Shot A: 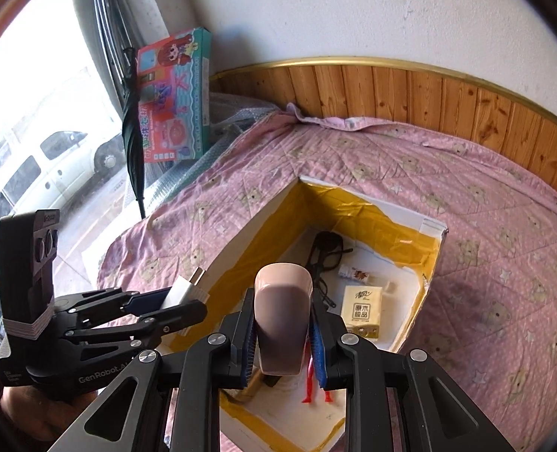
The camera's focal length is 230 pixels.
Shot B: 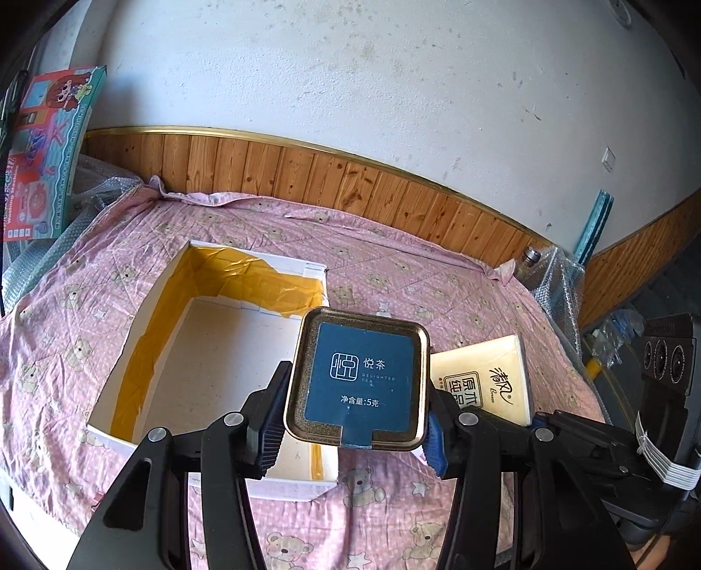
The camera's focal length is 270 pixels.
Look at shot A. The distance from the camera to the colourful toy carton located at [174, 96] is 25 inches.
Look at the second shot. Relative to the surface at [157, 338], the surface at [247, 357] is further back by 4 inches.
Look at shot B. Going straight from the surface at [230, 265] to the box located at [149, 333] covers 7 inches.
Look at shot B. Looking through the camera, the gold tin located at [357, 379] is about 3 inches away.
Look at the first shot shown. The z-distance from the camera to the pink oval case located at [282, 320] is 4 inches.
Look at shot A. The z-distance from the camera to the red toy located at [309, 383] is 9 inches.
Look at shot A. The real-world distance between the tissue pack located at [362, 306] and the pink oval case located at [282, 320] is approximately 9 inches.
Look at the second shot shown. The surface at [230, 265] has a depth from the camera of 15 inches.
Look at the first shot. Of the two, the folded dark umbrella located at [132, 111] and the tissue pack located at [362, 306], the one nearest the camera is the tissue pack.
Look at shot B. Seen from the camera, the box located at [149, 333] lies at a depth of 10 inches.
